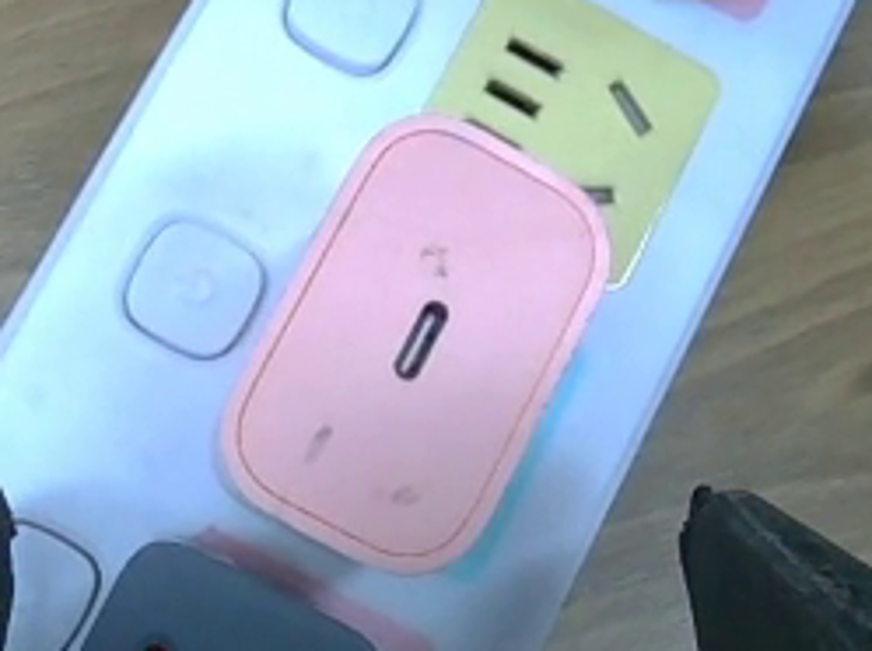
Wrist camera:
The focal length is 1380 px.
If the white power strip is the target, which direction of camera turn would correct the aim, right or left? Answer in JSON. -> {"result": "left"}
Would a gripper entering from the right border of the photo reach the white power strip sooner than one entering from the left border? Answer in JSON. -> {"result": "no"}
